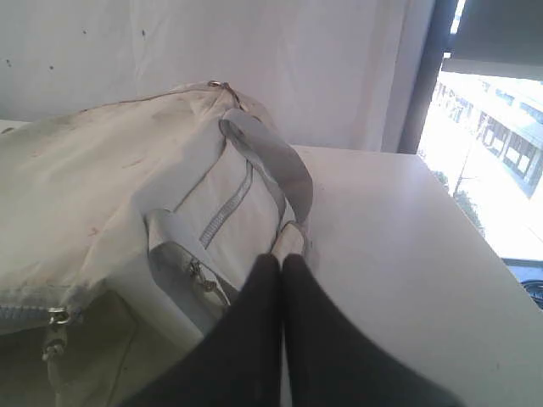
### When you look at this photo, can you tell me which of the two, the point at 386,149 or the point at 22,198, is positioned farther away from the camera that took it?
The point at 386,149.

### How far away from the viewer does the point at 396,218 sit? I need it in centimeters.
Around 56.4 cm.

### For this image, determine the depth of the point at 304,309. I need it in centimeters.
Around 8.6 cm.

### How far does the camera sit from the point at 508,31? I need it in centimeters.
Around 86.8 cm.

### The point at 227,107 — depth? I need it in centimeters.
Around 41.7 cm.

### How far is the point at 235,179 from me, looking through this camera? I need it in centimeters.
Around 37.1 cm.

